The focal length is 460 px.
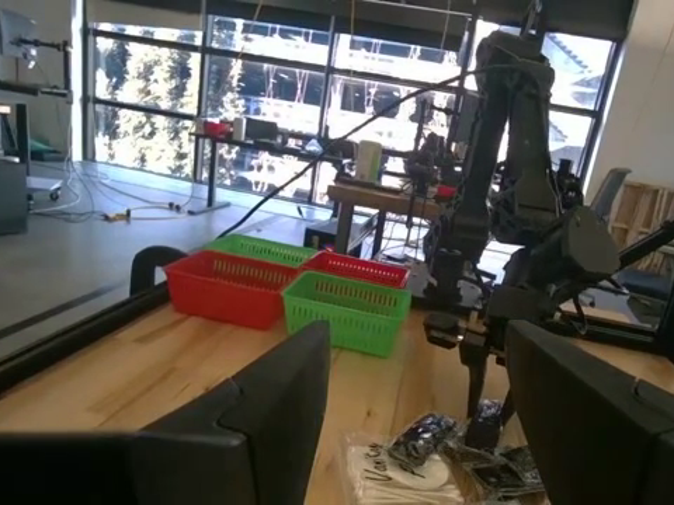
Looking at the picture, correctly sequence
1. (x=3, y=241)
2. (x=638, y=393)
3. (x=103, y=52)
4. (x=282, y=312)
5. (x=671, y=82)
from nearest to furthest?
(x=638, y=393) < (x=282, y=312) < (x=3, y=241) < (x=671, y=82) < (x=103, y=52)

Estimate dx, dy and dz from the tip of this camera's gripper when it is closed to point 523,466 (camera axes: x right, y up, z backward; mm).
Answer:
(132, -157, -250)

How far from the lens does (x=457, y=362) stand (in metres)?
0.563

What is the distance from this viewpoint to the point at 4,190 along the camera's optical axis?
3.254 metres

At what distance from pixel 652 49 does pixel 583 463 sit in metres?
4.703

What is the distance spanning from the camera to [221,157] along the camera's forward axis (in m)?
4.312

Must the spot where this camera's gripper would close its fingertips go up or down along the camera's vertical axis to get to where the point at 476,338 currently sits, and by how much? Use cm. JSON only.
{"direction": "down", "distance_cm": 7.0}

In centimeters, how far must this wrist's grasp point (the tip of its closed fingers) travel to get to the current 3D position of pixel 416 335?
53.1

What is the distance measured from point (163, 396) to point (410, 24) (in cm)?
393.4

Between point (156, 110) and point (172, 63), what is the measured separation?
1.467 ft

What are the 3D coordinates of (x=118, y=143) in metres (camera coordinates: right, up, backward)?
(-2.082, 1.046, -4.606)

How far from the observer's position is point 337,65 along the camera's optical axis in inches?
155.06

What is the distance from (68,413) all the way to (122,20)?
4.813 metres

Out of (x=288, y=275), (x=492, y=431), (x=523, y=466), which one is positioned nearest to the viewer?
(x=523, y=466)

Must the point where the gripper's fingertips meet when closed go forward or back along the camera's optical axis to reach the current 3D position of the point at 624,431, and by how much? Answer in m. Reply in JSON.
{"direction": "back", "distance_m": 0.049}

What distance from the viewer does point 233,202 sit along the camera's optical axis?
172.45 inches

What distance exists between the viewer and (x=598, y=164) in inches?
151.23

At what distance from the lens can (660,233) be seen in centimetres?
61.7

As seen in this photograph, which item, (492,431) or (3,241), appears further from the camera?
(3,241)

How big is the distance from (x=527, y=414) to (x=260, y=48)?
446.5 centimetres

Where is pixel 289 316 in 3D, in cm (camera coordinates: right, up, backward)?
(-5.5, -7.7, -55.8)

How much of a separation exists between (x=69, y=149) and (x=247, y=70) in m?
1.895

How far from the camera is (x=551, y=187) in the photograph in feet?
1.678

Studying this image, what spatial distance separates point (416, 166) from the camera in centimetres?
189.7

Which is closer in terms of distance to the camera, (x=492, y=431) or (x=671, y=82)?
(x=492, y=431)

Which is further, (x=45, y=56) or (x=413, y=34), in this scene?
(x=45, y=56)

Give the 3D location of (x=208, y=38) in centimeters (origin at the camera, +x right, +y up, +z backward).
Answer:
(-112.9, 190.4, -418.2)
